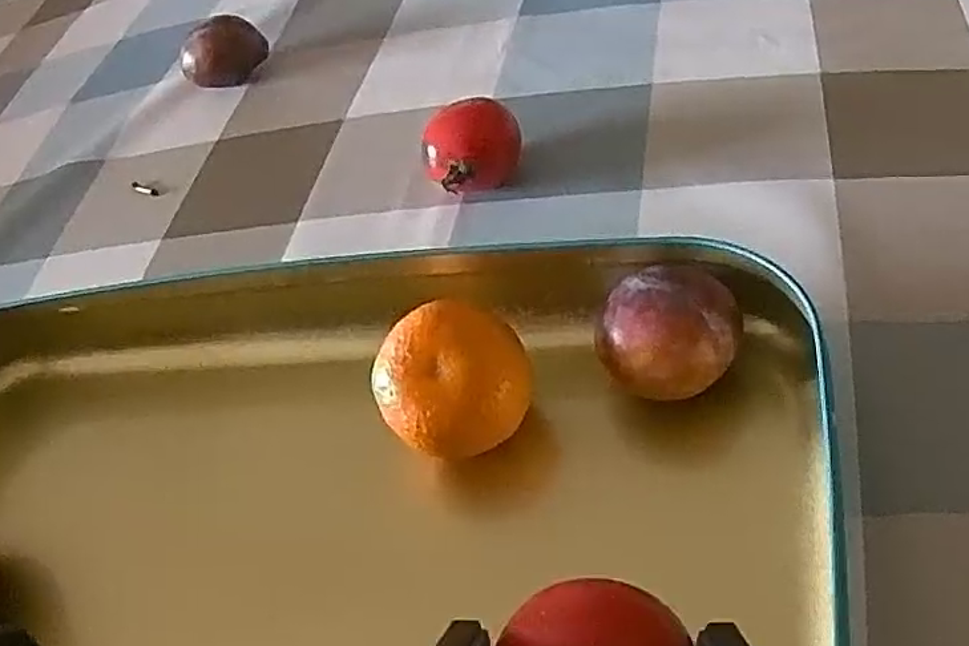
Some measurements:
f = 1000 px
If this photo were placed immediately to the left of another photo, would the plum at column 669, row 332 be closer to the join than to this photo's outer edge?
yes

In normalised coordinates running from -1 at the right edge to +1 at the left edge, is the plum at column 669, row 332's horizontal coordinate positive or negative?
negative

